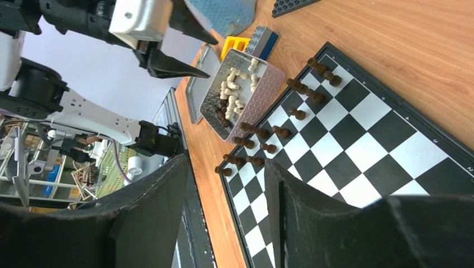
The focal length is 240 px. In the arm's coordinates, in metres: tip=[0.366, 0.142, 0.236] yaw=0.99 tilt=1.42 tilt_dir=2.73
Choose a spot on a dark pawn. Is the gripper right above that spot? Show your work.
Dark pawn: pixel (281, 131)
Going straight down, the gripper lands at: (361, 202)
Gap right in the picture ≈ -0.093 m
Gap up in the picture ≈ 0.123 m
Picture right, in the arm's axes = (cos(yaw), sin(yaw)) = (cos(0.99), sin(0.99)) = (0.549, 0.836)
Picture up, in the arm's axes = (-sin(yaw), cos(yaw)) = (-0.836, 0.549)
Move = gap right × picture right + gap up × picture up = -0.093 × (0.549, 0.836) + 0.123 × (-0.836, 0.549) = (-0.154, -0.010) m
New position = tip + move = (0.366, 0.142) + (-0.154, -0.010) = (0.212, 0.132) m
Length of the move = √((-0.154)² + (-0.010)²) = 0.154 m
Lined up (within 0.02 m)? 0.154 ≥ 0.02, so no
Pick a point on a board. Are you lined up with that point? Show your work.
Board: pixel (366, 149)
Going straight down, the gripper lands at: (361, 202)
Gap right in the picture ≈ 0.020 m
Gap up in the picture ≈ 0.059 m
Picture right, in the arm's axes = (cos(yaw), sin(yaw)) = (cos(0.99), sin(0.99)) = (0.549, 0.836)
Picture up, in the arm's axes = (-sin(yaw), cos(yaw)) = (-0.836, 0.549)
Move = gap right × picture right + gap up × picture up = 0.020 × (0.549, 0.836) + 0.059 × (-0.836, 0.549) = (-0.038, 0.049) m
New position = tip + move = (0.366, 0.142) + (-0.038, 0.049) = (0.328, 0.191) m
Length of the move = √((-0.038)² + 0.049²) = 0.062 m
Lined up (within 0.02 m)? 0.062 ≥ 0.02, so no
